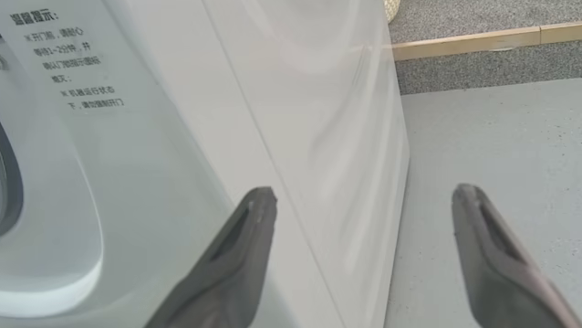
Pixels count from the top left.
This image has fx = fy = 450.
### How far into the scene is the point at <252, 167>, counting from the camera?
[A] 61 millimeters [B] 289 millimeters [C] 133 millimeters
B

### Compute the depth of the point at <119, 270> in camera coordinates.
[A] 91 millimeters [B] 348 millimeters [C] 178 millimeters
B

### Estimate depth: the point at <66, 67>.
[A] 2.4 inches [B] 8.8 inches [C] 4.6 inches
B

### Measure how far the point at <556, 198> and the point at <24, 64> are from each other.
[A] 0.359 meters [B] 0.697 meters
B

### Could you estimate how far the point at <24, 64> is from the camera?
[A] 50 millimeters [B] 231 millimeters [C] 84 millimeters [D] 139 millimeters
B

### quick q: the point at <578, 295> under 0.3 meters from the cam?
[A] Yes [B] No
B

